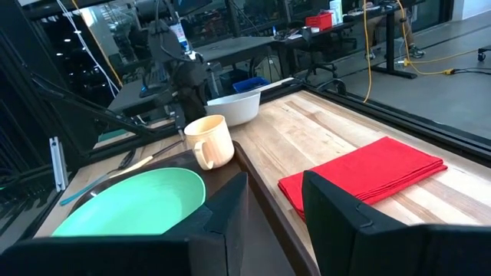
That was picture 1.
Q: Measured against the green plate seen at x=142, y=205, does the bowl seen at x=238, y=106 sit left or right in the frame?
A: right
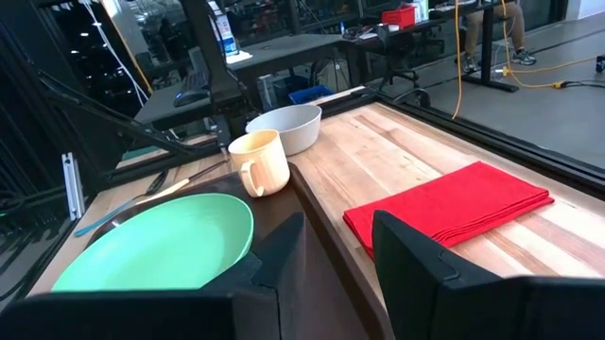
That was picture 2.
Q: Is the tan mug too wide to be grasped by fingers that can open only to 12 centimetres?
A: no
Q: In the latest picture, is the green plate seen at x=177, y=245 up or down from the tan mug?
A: down
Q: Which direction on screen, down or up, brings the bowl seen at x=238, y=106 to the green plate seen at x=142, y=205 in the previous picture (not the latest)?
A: down
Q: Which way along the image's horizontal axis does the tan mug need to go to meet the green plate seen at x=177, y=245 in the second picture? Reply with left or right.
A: left
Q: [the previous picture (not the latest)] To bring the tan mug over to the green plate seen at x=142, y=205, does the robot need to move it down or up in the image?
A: down
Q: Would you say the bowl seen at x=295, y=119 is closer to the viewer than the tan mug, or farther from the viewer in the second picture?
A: farther
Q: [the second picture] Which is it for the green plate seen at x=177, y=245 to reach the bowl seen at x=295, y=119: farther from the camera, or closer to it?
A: farther
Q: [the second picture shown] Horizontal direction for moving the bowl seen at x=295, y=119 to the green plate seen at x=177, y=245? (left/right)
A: left
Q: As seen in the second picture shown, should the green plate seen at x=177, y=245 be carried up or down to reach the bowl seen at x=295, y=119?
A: up
